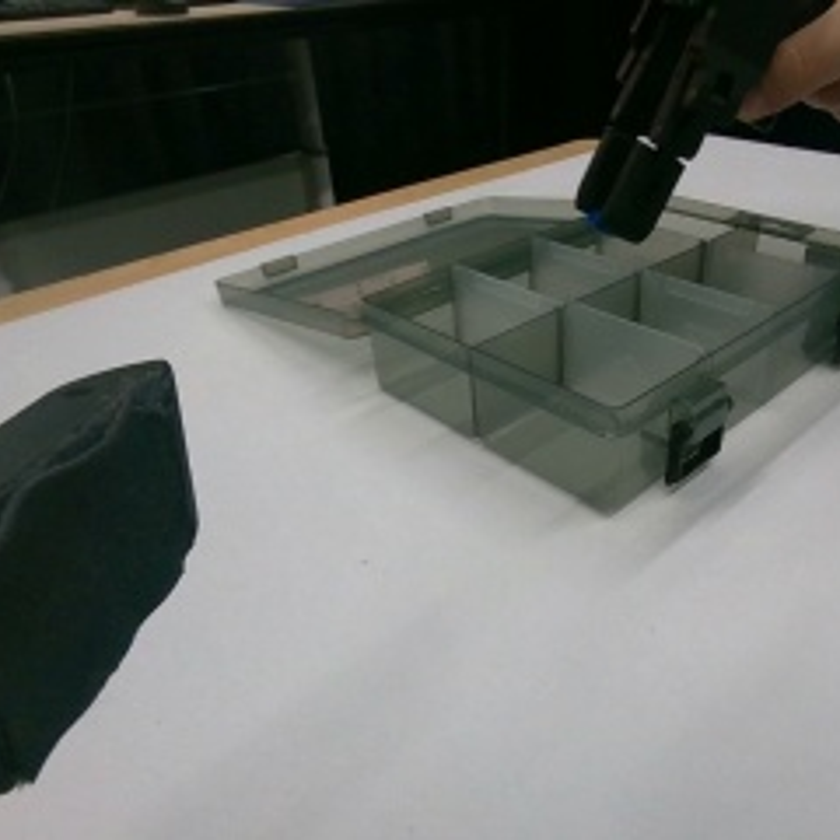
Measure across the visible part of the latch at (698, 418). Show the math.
Real size ≈ 3.3 cm
Opposite edges: (679, 480), (709, 383)
Size in pixels = √((709 − 679)² + (480 − 383)²) = 102 px
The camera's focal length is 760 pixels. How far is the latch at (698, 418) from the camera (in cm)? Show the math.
Depth = focal length × real size / size in pixels = 760 × 3.3 / 102 = 24.6 cm
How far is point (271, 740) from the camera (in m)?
0.177
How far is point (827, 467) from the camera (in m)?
0.262
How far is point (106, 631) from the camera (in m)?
0.074
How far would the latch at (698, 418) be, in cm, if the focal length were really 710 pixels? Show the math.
Depth = focal length × real size / size in pixels = 710 × 3.3 / 102 = 23.0 cm
